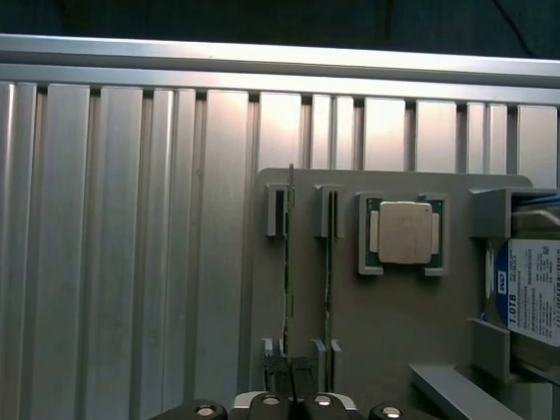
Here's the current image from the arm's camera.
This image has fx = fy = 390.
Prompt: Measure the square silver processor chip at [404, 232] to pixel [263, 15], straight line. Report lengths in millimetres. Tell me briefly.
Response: Straight line: 1093 mm.

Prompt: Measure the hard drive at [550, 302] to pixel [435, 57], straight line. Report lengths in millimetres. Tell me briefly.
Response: Straight line: 194 mm.

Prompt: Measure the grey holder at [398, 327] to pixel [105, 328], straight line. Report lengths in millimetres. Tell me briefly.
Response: Straight line: 214 mm.

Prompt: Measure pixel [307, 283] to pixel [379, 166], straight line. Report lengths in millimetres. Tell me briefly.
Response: Straight line: 104 mm.

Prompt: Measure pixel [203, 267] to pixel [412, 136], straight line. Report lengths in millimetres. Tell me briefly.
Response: Straight line: 188 mm.

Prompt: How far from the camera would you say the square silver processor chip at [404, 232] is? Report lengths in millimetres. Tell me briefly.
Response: 275 mm, roughly.

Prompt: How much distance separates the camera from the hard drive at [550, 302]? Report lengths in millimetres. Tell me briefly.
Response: I'd say 222 mm.

